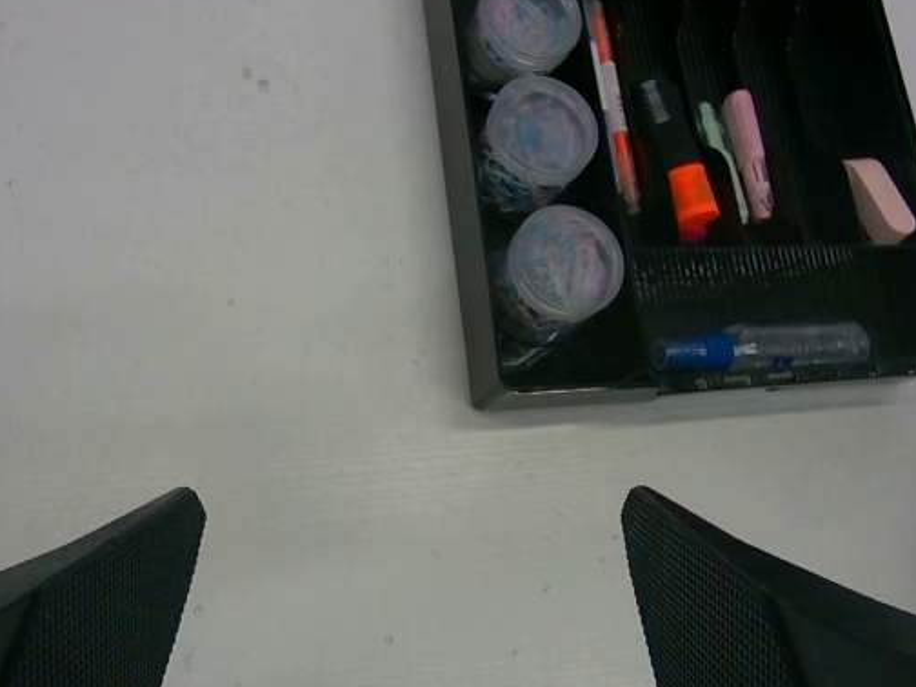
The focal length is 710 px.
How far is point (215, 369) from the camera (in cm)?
35.9
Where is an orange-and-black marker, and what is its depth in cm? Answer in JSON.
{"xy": [691, 188], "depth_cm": 40.4}
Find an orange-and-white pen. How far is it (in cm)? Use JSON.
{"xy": [613, 88], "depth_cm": 43.8}
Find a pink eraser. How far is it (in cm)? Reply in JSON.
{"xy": [880, 197], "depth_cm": 43.0}
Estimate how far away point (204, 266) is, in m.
0.369
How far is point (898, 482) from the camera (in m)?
0.439
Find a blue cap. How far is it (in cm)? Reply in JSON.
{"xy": [698, 353], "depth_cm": 39.2}
